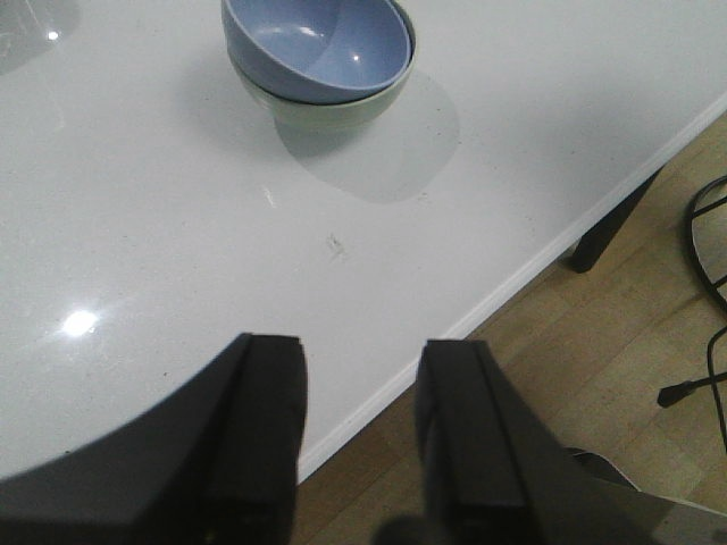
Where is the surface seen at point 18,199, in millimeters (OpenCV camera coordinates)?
(-237, -33, 384)

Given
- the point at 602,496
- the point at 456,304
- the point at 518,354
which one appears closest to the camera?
the point at 602,496

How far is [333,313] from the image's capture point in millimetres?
351

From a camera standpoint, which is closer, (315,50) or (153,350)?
(153,350)

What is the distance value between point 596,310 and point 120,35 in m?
1.076

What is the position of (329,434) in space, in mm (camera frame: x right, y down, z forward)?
(-19, 105, 315)

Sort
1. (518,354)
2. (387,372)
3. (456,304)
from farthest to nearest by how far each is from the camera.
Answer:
1. (518,354)
2. (456,304)
3. (387,372)

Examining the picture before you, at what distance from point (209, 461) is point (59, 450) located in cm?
28.2

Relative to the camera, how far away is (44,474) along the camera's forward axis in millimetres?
68

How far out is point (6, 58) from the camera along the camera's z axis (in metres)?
0.450

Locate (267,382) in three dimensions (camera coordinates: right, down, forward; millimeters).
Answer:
(-17, 23, 96)

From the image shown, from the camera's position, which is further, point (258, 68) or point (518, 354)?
point (518, 354)

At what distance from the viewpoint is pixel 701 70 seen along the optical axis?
1.540 feet

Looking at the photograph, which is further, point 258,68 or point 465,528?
point 258,68

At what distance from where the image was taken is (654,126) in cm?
43.7

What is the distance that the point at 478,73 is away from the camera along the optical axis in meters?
0.460

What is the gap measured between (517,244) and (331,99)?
0.158m

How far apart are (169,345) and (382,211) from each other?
163 millimetres

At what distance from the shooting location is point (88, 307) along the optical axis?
1.139ft

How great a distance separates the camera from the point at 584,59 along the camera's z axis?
1.547 ft

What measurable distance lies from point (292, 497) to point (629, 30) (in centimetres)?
53.0

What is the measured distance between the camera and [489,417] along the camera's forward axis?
8.9 centimetres

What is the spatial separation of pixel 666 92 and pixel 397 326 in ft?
0.999
